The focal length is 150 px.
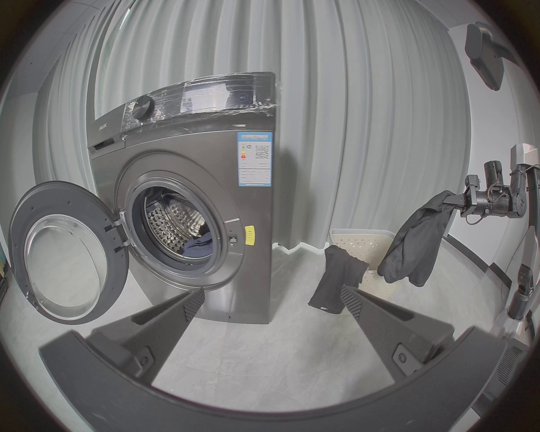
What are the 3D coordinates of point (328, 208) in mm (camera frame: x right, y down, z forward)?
(391, -52, 923)

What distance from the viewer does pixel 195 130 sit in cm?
25.4

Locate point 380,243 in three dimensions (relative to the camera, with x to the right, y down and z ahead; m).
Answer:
(0.589, 0.147, 0.651)

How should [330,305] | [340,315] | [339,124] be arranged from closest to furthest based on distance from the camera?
[330,305] < [340,315] < [339,124]

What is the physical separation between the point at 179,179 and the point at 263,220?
8.91 inches

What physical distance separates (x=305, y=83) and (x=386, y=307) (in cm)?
95.3

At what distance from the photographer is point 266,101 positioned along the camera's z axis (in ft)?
0.750

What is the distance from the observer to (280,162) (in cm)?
87.2

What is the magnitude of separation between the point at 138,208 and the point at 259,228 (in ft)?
1.319

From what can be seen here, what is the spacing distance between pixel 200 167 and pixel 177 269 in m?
0.366

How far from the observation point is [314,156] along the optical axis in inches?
34.27

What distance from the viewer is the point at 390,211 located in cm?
96.0

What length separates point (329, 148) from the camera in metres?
0.796

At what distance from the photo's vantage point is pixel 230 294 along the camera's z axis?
0.455 metres

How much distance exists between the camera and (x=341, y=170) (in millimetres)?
889

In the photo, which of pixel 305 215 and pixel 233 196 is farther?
pixel 305 215

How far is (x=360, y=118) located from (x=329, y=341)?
119.1 centimetres

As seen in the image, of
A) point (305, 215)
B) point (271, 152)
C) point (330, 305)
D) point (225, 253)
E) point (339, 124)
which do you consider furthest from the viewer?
point (305, 215)

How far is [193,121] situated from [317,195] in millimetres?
852

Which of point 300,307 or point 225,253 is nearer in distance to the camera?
point 225,253

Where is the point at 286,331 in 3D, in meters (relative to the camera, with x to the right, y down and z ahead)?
(0.075, 0.506, 0.531)

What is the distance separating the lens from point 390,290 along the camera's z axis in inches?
18.98
